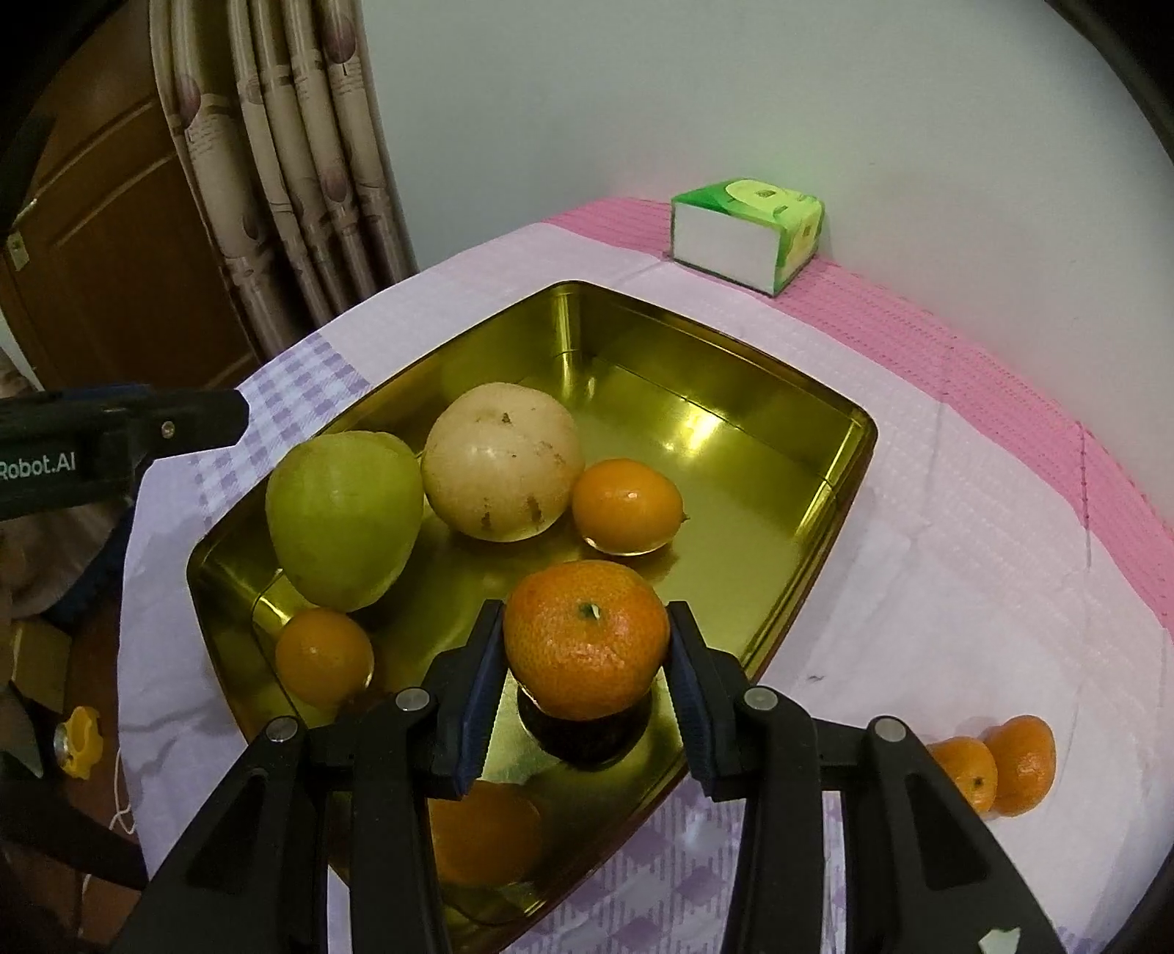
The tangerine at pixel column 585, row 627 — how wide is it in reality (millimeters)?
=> Probably around 39 mm.
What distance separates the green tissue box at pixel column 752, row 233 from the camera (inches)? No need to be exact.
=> About 11 in from the camera.
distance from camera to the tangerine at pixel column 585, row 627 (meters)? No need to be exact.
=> Approximately 0.10 m.
